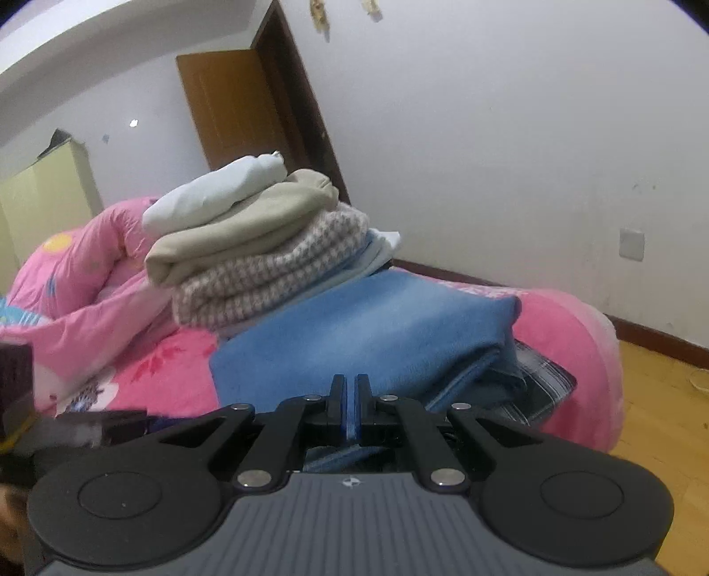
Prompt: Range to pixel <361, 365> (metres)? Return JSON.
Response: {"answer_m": 0.220}

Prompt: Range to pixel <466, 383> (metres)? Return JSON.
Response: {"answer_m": 0.179}

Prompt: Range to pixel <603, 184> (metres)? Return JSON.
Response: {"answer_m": 0.693}

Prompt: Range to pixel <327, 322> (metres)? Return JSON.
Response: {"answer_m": 0.297}

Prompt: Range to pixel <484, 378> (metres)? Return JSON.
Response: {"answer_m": 0.196}

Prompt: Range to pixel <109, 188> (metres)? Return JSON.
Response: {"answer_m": 1.967}

